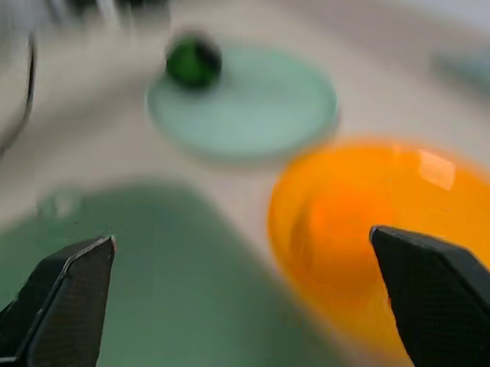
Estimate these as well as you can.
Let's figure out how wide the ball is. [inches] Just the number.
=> 2.4
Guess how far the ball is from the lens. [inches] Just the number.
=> 15.8
